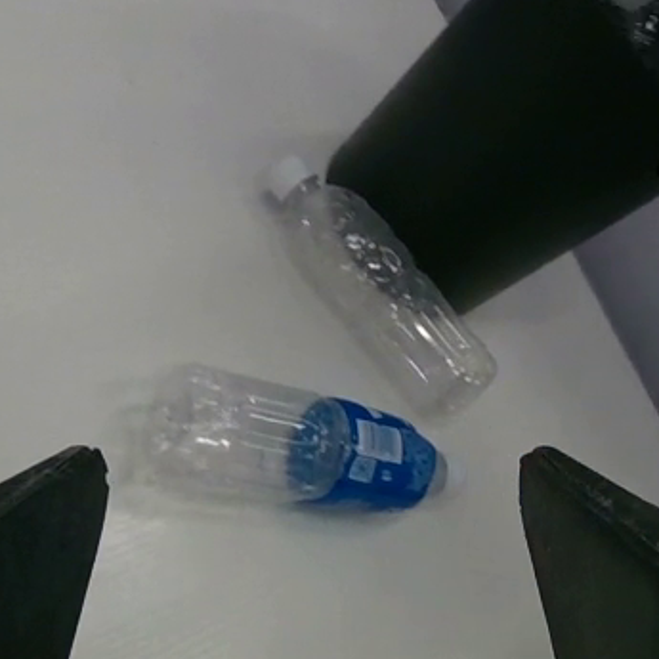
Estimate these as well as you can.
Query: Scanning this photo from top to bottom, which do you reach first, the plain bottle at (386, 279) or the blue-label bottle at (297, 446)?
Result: the plain bottle
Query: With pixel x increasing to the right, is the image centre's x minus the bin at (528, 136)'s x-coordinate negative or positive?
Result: negative
